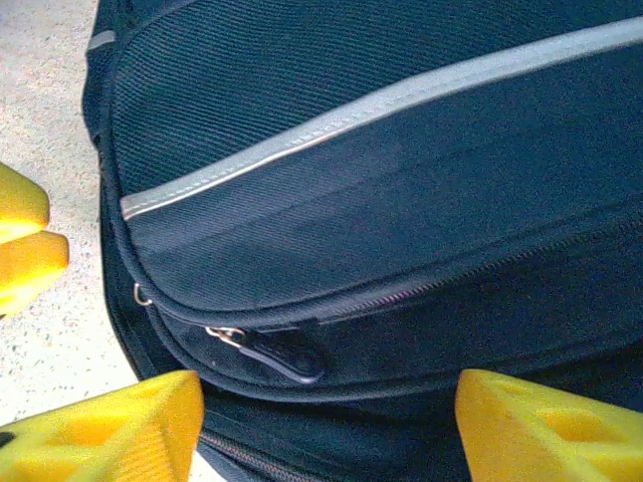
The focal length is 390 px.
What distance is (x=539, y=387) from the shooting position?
7.9cm

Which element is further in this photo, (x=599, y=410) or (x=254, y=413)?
(x=254, y=413)

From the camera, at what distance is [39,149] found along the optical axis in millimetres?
336

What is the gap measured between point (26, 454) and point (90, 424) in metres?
0.013

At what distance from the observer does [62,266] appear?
6.30 inches

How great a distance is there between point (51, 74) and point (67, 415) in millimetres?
412

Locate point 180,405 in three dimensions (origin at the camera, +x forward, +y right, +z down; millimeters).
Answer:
(81, -30, 33)

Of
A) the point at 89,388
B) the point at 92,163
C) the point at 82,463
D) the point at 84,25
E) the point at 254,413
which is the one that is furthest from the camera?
the point at 84,25

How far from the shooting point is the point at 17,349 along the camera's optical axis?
269mm

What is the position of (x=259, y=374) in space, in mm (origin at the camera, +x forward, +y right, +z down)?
(131, -21, 43)

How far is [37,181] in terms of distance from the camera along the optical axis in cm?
32.3

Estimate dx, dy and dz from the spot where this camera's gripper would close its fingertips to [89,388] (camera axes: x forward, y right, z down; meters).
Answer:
(0.153, -0.149, 0.056)

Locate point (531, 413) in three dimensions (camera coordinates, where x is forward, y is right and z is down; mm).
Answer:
(68, 37, 30)

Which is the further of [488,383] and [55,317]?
[55,317]

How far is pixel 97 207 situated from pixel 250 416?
0.235m

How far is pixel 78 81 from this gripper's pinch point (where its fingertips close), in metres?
0.391

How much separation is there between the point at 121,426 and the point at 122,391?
0.046 ft

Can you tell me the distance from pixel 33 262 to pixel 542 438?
0.581 ft

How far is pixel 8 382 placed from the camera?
261 millimetres

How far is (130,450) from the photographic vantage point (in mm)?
62

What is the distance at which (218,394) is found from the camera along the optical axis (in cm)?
14.3

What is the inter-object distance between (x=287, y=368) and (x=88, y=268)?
0.722 feet

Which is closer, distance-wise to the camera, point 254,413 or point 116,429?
point 116,429

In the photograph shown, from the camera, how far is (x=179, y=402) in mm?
81

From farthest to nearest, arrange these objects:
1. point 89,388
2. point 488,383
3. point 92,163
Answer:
1. point 92,163
2. point 89,388
3. point 488,383

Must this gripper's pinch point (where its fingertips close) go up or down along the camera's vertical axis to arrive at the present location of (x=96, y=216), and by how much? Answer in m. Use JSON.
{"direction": "up", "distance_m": 0.056}

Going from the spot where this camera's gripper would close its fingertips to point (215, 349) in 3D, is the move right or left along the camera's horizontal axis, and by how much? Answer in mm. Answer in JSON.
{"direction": "left", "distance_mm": 40}
